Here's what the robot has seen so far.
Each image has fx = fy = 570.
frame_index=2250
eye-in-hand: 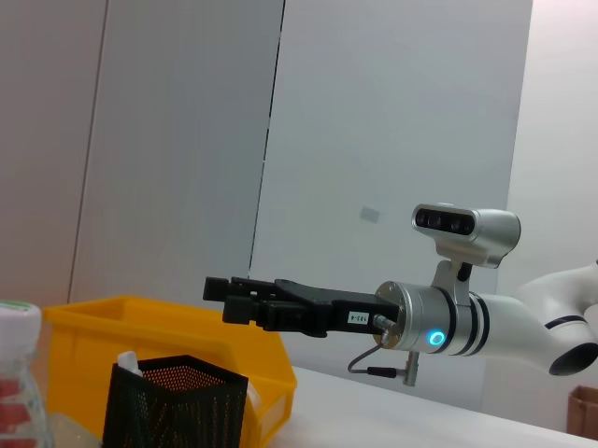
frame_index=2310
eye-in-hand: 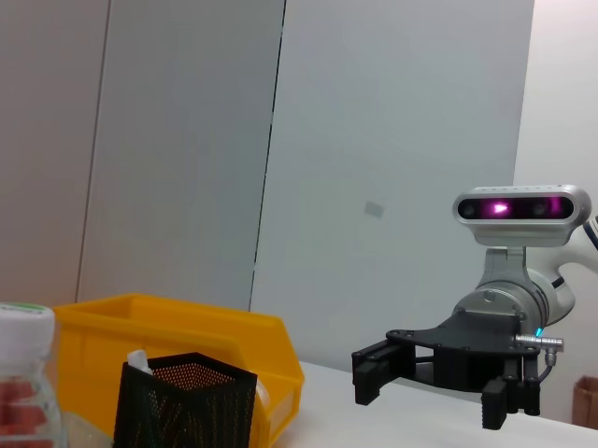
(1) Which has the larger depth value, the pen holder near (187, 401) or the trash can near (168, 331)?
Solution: Probably the trash can.
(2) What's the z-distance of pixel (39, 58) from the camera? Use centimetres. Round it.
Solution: 54 cm.
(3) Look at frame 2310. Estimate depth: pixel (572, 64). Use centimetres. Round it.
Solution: Looks like 236 cm.
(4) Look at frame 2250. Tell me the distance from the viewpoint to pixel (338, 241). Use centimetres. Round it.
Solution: Estimated at 94 cm.
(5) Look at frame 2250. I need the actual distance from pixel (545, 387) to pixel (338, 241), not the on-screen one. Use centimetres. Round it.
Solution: Roughly 206 cm in a straight line.
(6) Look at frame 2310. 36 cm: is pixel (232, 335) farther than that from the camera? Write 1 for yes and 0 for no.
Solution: 1
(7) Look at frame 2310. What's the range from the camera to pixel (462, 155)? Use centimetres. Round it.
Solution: The camera is 88 cm from pixel (462, 155).
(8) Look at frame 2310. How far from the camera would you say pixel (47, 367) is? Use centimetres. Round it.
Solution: About 60 cm from the camera.
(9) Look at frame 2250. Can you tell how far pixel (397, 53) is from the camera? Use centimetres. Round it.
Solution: I'd estimate 91 cm.
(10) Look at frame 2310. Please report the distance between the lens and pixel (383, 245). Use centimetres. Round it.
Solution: Its depth is about 92 cm.
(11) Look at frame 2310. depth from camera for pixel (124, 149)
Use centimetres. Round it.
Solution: Its depth is about 66 cm.
